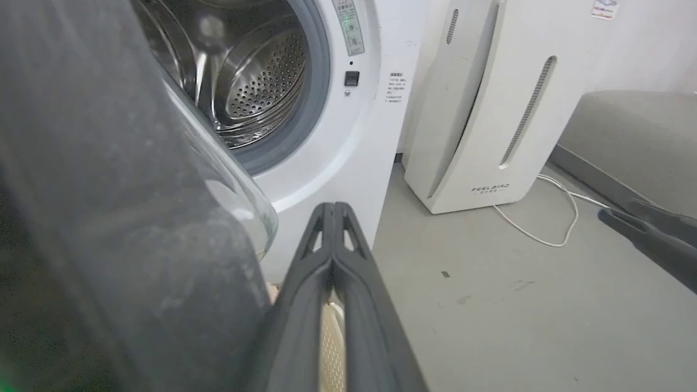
the spot at pixel (484,128) depth (from camera):
80 cm
distance from camera to the spot at pixel (599,103):
108 cm
estimated depth of the spot at pixel (601,351):
66 cm
camera range to the spot at pixel (378,86):
46 cm
the spot at pixel (585,181) camera distance:
116 cm
est. distance the spot at pixel (601,351) to the spot at pixel (585,181):
72 cm
the spot at pixel (377,136) or the spot at pixel (498,263) in front:
the spot at pixel (377,136)
true distance the spot at pixel (599,103) to the spot at pixel (484,128):
64 cm
